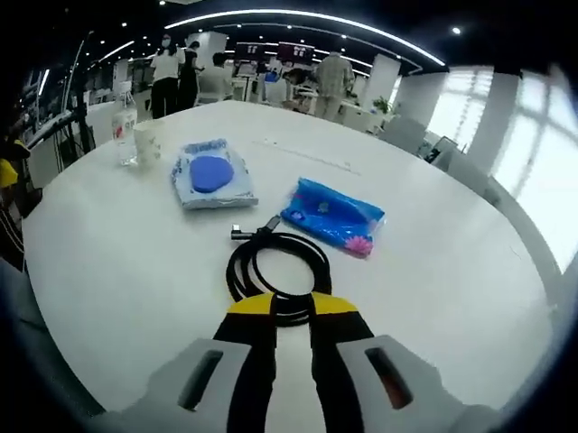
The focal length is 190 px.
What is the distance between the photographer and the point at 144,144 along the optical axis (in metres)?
0.250

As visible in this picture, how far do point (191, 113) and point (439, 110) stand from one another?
14.917ft

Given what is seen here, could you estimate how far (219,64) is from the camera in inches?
79.47

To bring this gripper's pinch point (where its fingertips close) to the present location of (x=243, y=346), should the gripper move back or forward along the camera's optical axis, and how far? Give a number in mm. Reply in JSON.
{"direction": "back", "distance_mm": 69}

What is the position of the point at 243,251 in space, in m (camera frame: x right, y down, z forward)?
(-0.052, 0.040, 0.195)

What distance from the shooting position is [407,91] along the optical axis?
381.5cm

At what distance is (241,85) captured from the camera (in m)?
2.880

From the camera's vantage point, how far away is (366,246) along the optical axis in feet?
0.759

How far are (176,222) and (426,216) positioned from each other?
0.487 m

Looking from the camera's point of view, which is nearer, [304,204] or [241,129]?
[304,204]

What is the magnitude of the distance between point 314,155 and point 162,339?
472 mm

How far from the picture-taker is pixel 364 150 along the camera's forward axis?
638mm

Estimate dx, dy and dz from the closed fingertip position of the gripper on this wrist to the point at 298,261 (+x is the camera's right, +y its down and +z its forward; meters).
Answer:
(-0.004, -0.001, 0.084)

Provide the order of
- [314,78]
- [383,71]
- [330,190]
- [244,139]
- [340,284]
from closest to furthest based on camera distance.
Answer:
[340,284]
[330,190]
[244,139]
[314,78]
[383,71]

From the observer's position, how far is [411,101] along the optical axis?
12.137 ft

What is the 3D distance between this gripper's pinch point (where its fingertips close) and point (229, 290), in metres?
0.078

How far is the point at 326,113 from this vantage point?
2473 millimetres

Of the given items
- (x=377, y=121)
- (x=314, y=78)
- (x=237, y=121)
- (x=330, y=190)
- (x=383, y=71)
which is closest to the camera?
(x=330, y=190)

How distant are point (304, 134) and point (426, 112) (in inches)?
179.78

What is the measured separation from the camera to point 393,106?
14.447ft

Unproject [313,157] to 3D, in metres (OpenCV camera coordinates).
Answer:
(0.053, -0.139, 0.457)

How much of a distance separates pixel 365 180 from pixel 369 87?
5470 millimetres

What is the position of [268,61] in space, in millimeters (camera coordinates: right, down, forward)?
(-411, -2652, 2541)

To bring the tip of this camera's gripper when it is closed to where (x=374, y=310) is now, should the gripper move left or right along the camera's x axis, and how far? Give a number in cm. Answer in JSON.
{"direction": "right", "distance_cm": 7.9}

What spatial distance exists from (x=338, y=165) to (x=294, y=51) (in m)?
3.002

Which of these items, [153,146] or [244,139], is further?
[244,139]

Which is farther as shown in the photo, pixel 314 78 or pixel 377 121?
pixel 377 121
